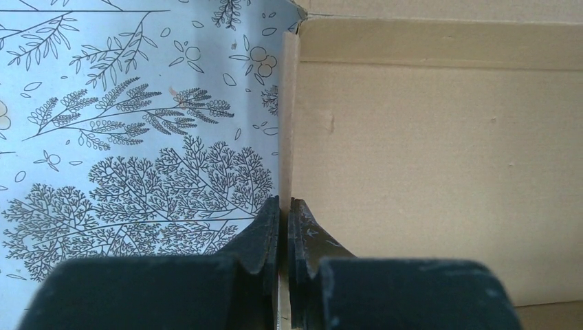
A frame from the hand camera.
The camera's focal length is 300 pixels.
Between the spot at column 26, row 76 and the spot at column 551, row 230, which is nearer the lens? the spot at column 26, row 76
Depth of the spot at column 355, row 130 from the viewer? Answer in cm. 18.4 cm
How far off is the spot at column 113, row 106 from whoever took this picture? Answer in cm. 16.4 cm
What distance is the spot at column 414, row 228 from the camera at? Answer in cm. 20.3 cm
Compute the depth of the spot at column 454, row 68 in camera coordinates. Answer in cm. 18.6 cm
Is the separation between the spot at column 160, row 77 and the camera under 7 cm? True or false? false
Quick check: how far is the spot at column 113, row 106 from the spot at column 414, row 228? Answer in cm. 20.2 cm
